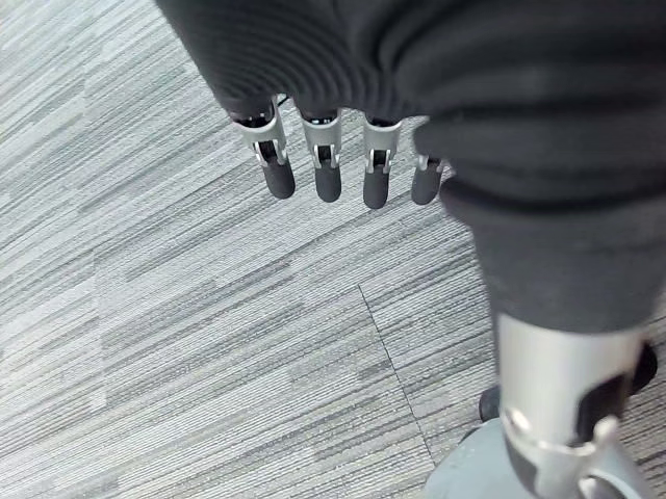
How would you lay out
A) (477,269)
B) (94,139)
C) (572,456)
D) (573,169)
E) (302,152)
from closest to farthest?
(573,169) < (572,456) < (477,269) < (302,152) < (94,139)

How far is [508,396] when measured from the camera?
83 mm

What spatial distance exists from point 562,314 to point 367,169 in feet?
0.451

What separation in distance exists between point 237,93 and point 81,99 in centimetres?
92.2

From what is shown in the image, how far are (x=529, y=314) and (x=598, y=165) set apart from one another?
0.030 meters

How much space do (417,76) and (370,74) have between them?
0.050 ft

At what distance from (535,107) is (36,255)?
0.859 meters

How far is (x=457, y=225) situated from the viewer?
1.450 feet

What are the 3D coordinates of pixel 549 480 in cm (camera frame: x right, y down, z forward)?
(5.7, 5.8, 8.9)

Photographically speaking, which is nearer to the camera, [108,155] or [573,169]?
[573,169]

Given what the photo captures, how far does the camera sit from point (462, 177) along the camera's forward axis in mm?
65

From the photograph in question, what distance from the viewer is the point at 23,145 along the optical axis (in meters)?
0.757

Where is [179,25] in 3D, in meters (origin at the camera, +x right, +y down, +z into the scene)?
(-0.034, -0.051, 0.068)

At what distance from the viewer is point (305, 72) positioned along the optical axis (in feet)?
0.252

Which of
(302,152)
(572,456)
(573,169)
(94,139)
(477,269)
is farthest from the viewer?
(94,139)

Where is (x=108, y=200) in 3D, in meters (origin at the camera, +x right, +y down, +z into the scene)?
(-0.444, -0.134, 0.626)

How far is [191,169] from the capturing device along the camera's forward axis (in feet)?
1.939

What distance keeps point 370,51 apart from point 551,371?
77 mm

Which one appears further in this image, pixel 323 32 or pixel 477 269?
pixel 477 269

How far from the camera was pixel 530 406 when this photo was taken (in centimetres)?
7.8

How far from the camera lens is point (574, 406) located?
2.88 inches

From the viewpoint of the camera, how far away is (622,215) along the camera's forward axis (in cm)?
5.2

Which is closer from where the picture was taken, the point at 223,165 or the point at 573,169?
the point at 573,169
